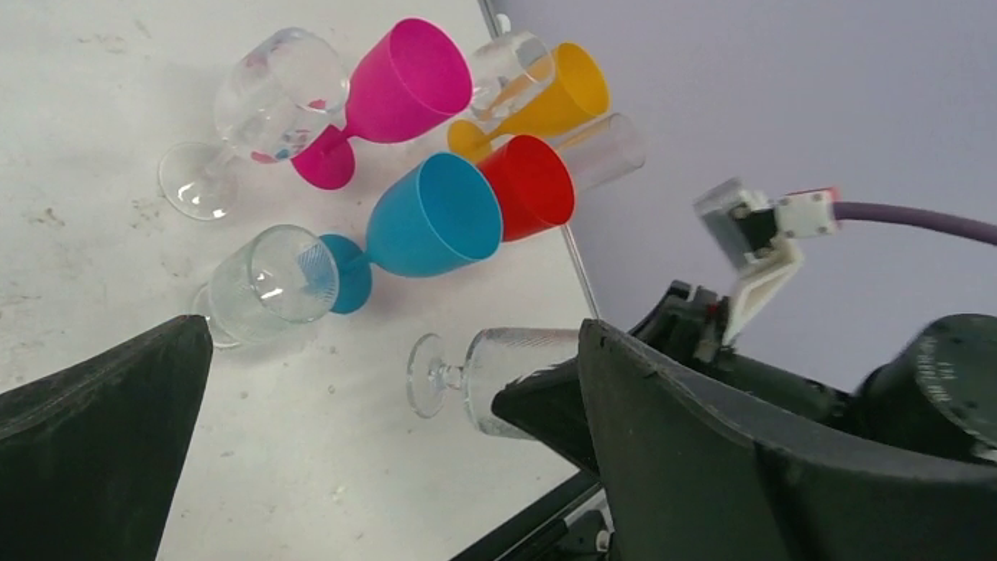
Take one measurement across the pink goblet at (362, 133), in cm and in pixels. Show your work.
True size ≈ 18.3 cm
Edge pixels: (312, 184), (453, 43)
Size in pixels = √((453 − 312)² + (184 − 43)²) = 199 px
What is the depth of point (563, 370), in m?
0.338
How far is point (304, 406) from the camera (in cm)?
50.9
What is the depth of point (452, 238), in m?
0.476
